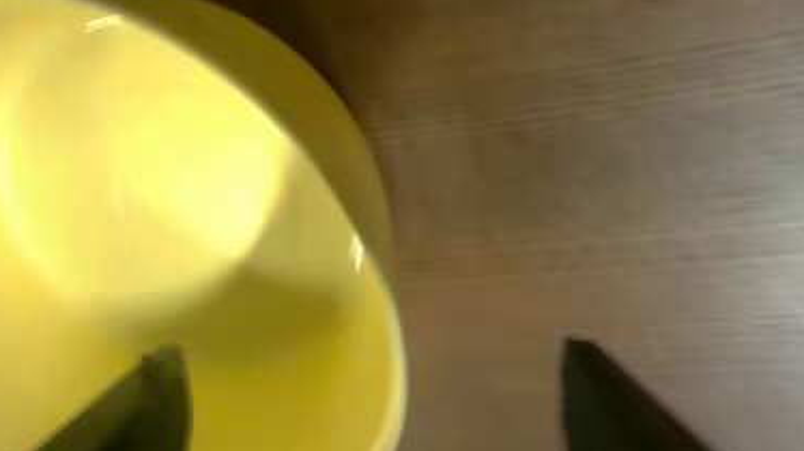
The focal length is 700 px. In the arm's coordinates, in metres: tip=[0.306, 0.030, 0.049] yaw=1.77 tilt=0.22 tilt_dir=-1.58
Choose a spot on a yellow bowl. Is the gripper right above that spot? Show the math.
Yellow bowl: pixel (76, 190)
Where the gripper would land: (419, 187)
Error right in the picture ≈ -0.082 m
Error up in the picture ≈ -0.009 m
Picture right, in the arm's axes = (cos(yaw), sin(yaw)) = (cos(1.77), sin(1.77)) = (-0.198, 0.980)
Picture up, in the arm's axes = (-sin(yaw), cos(yaw)) = (-0.980, -0.198)
Move = error right × picture right + error up × picture up = -0.082 × (-0.198, 0.980) + (-0.009) × (-0.980, -0.198) = (0.025, -0.079) m
Target = tip + move = (0.306, 0.030) + (0.025, -0.079) = (0.331, -0.049) m
Length of the move = √(0.025² + (-0.079)²) = 0.083 m
Lined up (within 0.02 m)? 0.083 ≥ 0.02, so no
